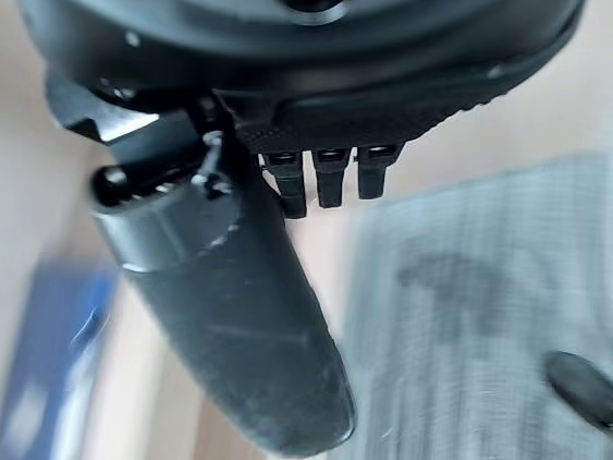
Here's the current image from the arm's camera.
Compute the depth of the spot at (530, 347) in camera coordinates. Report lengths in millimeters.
521 mm or so.
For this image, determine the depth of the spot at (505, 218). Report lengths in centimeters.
It's roughly 58.7 cm from the lens.
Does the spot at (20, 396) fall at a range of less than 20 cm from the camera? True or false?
False.
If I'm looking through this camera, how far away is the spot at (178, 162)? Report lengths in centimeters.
That's 6.2 cm.
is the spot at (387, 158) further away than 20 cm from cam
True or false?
False.
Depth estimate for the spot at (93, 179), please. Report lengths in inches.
Maybe 2.5 in.
